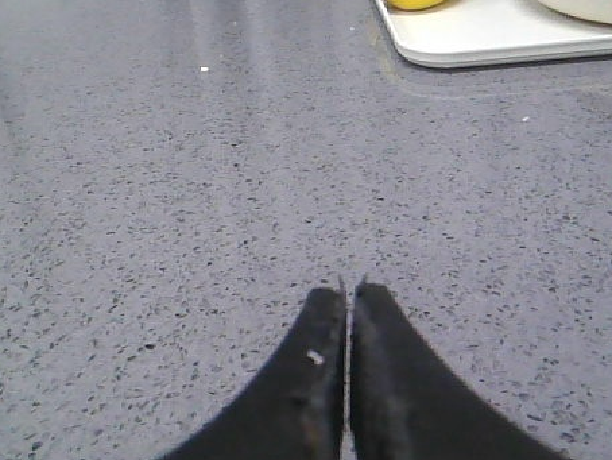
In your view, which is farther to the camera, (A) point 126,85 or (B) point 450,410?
(A) point 126,85

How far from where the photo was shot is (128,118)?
37.8 centimetres

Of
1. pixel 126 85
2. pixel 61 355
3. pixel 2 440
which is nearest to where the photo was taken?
pixel 2 440

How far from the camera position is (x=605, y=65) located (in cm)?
38.7

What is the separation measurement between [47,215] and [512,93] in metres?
0.247

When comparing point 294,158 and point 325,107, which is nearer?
point 294,158

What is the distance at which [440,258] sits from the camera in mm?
240

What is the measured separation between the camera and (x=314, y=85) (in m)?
0.395

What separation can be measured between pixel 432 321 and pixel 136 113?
23.7 cm

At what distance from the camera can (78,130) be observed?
1.215ft

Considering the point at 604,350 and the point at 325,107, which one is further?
the point at 325,107

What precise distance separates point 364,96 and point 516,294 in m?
0.187

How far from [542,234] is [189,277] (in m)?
0.132

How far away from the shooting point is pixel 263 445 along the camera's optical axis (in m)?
0.073

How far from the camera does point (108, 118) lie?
381 mm

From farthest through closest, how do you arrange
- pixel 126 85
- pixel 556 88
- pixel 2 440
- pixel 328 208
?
1. pixel 126 85
2. pixel 556 88
3. pixel 328 208
4. pixel 2 440

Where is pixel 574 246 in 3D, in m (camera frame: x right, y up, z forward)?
(0.098, -0.006, 0.237)

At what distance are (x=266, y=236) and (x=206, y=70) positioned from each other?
0.692ft

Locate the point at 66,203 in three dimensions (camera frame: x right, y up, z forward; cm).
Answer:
(-10.5, 1.2, 30.0)

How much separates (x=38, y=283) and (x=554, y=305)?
7.15 inches

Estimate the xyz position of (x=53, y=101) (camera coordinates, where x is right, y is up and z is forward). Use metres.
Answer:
(-0.154, 0.079, 0.411)

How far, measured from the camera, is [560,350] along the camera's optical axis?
7.78 inches

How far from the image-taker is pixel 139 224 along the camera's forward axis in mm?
279
